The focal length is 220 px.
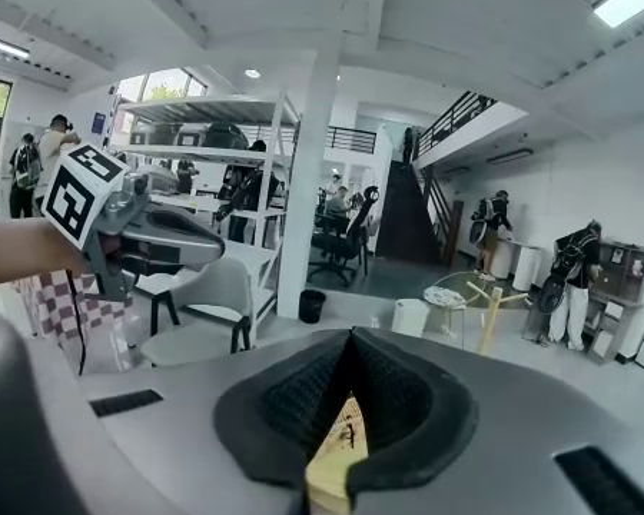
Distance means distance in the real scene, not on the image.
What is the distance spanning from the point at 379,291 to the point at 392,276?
1.944 ft

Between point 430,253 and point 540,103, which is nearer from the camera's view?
point 540,103

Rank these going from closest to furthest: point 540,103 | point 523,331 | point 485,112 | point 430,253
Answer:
point 540,103, point 523,331, point 485,112, point 430,253

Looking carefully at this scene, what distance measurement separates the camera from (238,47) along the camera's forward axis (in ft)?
5.376

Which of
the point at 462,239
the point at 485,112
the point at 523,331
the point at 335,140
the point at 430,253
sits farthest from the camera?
the point at 335,140

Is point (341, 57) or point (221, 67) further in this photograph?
point (221, 67)

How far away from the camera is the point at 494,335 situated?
6.622 ft

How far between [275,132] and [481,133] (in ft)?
11.089

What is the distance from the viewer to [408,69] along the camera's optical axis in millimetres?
1540

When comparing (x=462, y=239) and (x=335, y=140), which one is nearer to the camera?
(x=462, y=239)

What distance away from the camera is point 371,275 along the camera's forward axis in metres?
2.876

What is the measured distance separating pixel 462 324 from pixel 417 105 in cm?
712.6

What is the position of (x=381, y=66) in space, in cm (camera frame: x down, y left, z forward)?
(-191.6, -54.8, 160.3)

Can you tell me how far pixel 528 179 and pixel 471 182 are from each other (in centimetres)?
208.9

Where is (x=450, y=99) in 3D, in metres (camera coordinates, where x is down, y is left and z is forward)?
(-5.242, -4.214, 5.217)

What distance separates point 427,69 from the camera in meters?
1.448

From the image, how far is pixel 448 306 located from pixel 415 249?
103.04 inches

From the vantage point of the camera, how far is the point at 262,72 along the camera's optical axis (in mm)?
5401

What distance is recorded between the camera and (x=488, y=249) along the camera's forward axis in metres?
3.097

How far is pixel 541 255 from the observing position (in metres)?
2.500

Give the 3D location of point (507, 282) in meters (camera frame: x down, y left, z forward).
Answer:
(0.565, -3.197, 3.001)

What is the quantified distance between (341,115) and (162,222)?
8.193 m

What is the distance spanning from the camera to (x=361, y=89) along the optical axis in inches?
233.12
